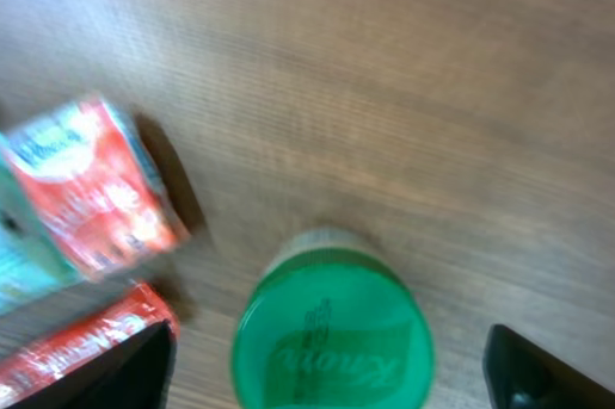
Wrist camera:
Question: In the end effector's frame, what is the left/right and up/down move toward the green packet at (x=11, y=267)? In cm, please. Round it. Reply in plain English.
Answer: To center the green packet at (x=11, y=267) on the tool axis, the gripper moves 14 centimetres left and 3 centimetres down.

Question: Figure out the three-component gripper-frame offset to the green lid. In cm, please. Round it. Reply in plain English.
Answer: To get to the green lid: 0 centimetres right, 2 centimetres down and 2 centimetres forward.

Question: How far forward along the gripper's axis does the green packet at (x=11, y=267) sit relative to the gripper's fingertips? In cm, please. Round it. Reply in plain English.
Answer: Estimated 7 centimetres.

